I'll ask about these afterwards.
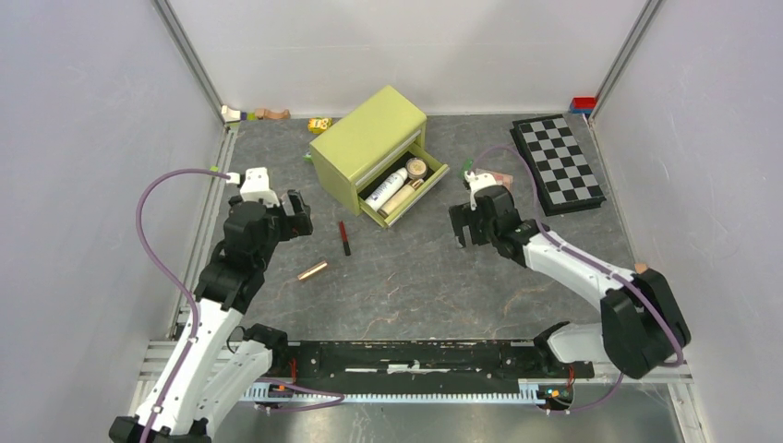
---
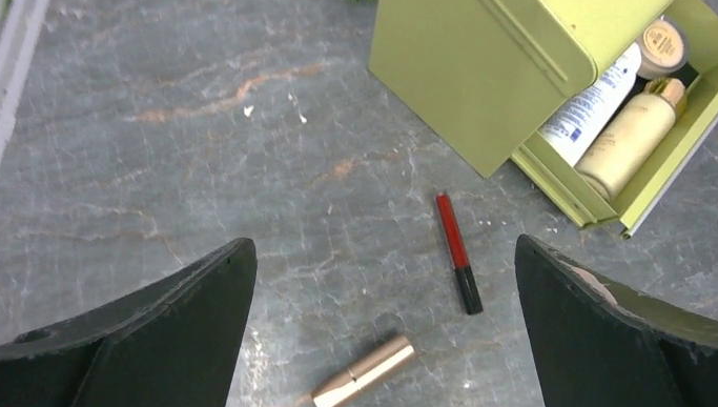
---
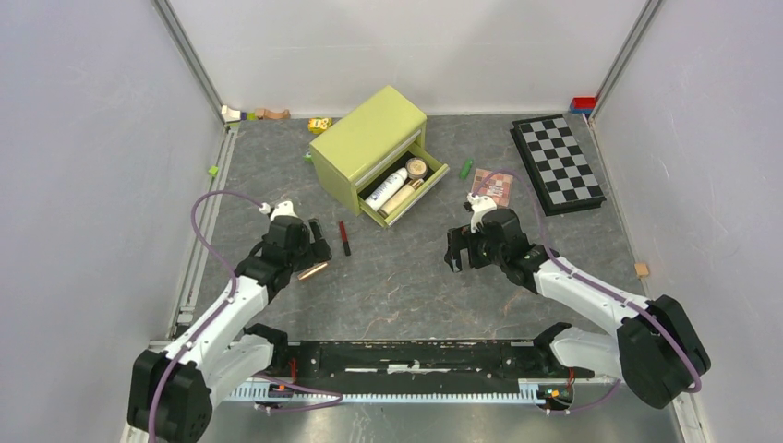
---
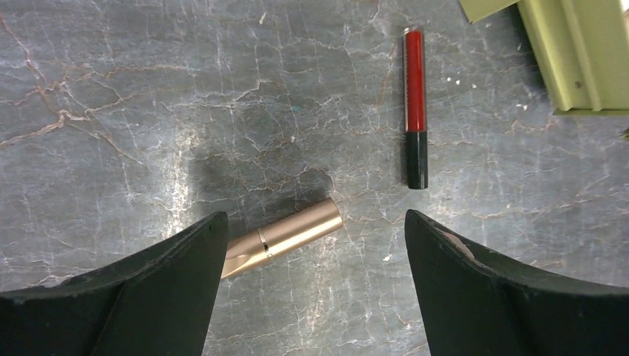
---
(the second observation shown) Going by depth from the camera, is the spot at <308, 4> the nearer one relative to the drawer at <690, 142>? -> Nope.
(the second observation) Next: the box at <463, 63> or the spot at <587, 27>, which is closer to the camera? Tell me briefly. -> The nearer one is the spot at <587, 27>.
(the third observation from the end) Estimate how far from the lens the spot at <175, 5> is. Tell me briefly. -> Approximately 42.4 centimeters.
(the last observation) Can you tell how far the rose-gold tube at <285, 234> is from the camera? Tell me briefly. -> Somewhere near 19.0 centimeters.
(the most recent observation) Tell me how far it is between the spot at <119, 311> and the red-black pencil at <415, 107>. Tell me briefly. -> I get 18.8 centimeters.
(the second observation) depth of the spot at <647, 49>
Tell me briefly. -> It's about 39.9 centimeters away.
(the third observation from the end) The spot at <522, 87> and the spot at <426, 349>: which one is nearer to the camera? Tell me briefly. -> I'd say the spot at <522, 87>.
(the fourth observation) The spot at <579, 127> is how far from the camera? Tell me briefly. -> Close to 25.1 centimeters.
